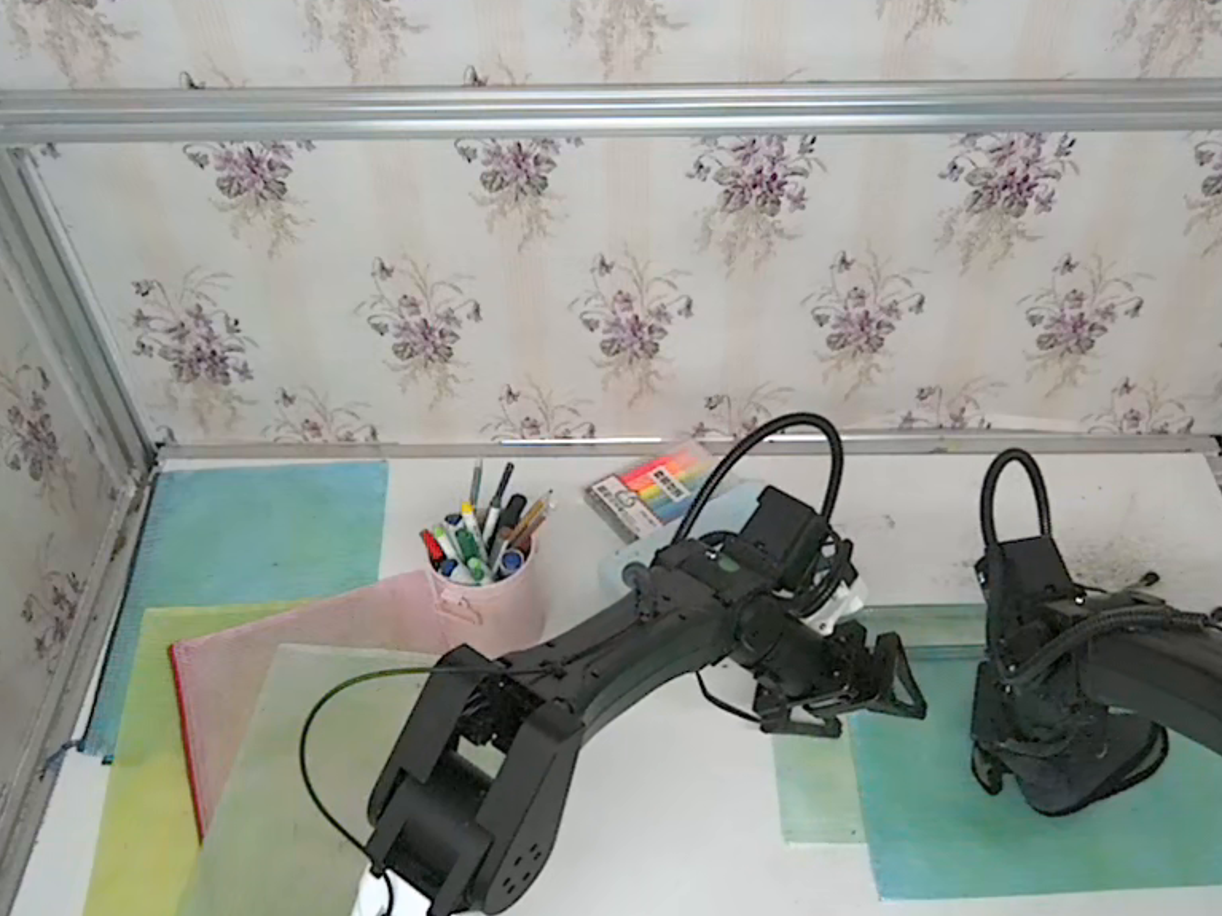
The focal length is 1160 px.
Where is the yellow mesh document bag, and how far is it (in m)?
(145, 846), 0.941 m
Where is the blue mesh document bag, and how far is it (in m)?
(209, 537), 1.160 m
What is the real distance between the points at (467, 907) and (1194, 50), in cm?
88.9
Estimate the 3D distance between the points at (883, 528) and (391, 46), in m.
0.630
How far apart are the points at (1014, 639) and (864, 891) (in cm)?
26.2
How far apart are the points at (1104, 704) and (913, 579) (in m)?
0.431
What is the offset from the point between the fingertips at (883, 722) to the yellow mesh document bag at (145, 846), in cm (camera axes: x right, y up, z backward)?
-60.4, -9.5, 3.9
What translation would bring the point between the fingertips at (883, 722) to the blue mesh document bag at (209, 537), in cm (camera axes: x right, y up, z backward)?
-63.7, 15.9, -18.1
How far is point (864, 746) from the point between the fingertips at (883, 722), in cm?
4.1
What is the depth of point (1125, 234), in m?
1.104
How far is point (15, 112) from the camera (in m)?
0.946
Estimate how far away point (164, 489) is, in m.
1.189
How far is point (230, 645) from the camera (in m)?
1.062
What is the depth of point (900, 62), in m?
0.979
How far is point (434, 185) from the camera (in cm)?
106.3
